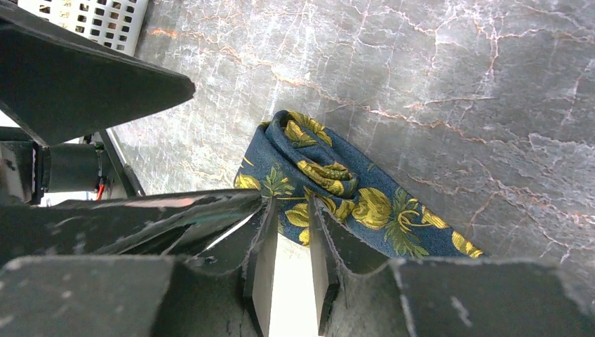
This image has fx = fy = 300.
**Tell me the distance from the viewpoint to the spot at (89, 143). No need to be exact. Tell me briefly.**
Roughly 42 cm.

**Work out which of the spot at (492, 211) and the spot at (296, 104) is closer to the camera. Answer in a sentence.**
The nearer one is the spot at (492, 211).

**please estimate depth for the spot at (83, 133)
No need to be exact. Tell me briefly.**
15 cm or so.

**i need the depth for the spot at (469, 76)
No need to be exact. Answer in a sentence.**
Its depth is about 13 cm.

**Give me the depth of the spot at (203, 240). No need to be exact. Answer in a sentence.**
I'd estimate 12 cm.

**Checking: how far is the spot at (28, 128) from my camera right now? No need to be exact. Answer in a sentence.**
Its depth is about 13 cm.

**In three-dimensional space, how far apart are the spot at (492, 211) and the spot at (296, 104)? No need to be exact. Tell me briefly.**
12 cm

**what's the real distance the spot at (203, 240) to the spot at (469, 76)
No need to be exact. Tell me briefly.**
About 13 cm, straight-line.

